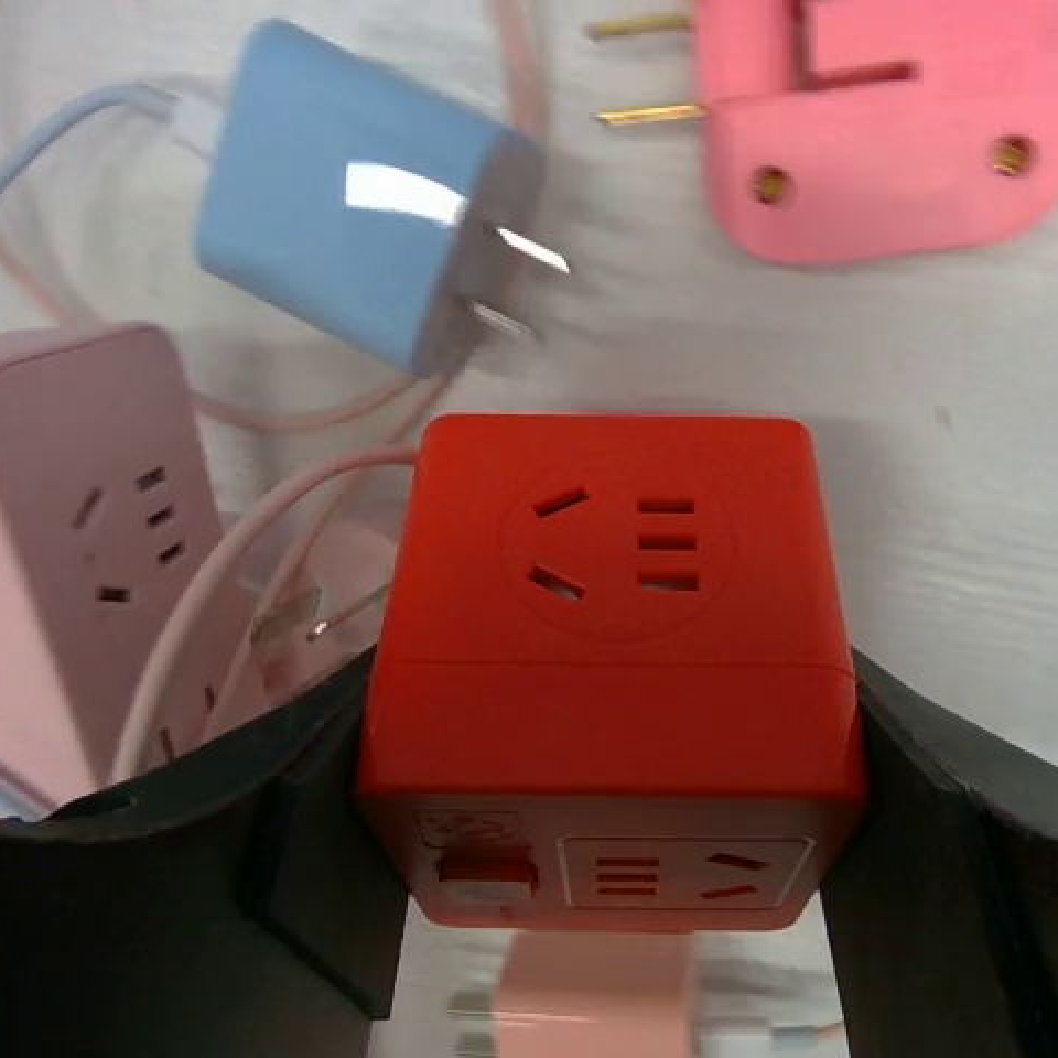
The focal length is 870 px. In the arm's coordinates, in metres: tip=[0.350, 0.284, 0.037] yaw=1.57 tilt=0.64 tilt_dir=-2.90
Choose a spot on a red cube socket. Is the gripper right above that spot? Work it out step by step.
Red cube socket: pixel (620, 618)
Spot straight below the gripper: (615, 647)
Offset right in the image ≈ 0.008 m
Offset up in the image ≈ 0.019 m
Image right, in the arm's axes = (cos(yaw), sin(yaw)) = (cos(1.57), sin(1.57)) = (0.001, 1.000)
Image up, in the arm's axes = (-sin(yaw), cos(yaw)) = (-1.000, 0.001)
Move = offset right · image right + offset up · image up = 0.008 · (0.001, 1.000) + 0.019 · (-1.000, 0.001) = (-0.019, 0.008) m
New position = tip + move = (0.350, 0.284) + (-0.019, 0.008) = (0.331, 0.292) m
Distance to move = √((-0.019)² + 0.008²) = 0.021 m
Lined up (within 0.02 m)? 0.021 ≥ 0.02, so no
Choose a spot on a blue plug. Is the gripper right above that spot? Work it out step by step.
Blue plug: pixel (355, 195)
Spot straight below the gripper: (615, 647)
Offset right in the image ≈ -0.037 m
Offset up in the image ≈ 0.073 m
Image right, in the arm's axes = (cos(yaw), sin(yaw)) = (cos(1.57), sin(1.57)) = (0.001, 1.000)
Image up, in the arm's axes = (-sin(yaw), cos(yaw)) = (-1.000, 0.001)
Move = offset right · image right + offset up · image up = -0.037 · (0.001, 1.000) + 0.073 · (-1.000, 0.001) = (-0.073, -0.037) m
New position = tip + move = (0.350, 0.284) + (-0.073, -0.037) = (0.277, 0.247) m
Distance to move = √((-0.073)² + (-0.037)²) = 0.082 m
Lined up (within 0.02 m)? 0.082 ≥ 0.02, so no
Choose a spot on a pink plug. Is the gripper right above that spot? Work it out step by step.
Pink plug: pixel (893, 102)
Spot straight below the gripper: (615, 647)
Offset right in the image ≈ 0.041 m
Offset up in the image ≈ 0.086 m
Image right, in the arm's axes = (cos(yaw), sin(yaw)) = (cos(1.57), sin(1.57)) = (0.001, 1.000)
Image up, in the arm's axes = (-sin(yaw), cos(yaw)) = (-1.000, 0.001)
Move = offset right · image right + offset up · image up = 0.041 · (0.001, 1.000) + 0.086 · (-1.000, 0.001) = (-0.086, 0.041) m
New position = tip + move = (0.350, 0.284) + (-0.086, 0.041) = (0.264, 0.325) m
Distance to move = √((-0.086)² + 0.041²) = 0.095 m
Lined up (within 0.02 m)? 0.095 ≥ 0.02, so no
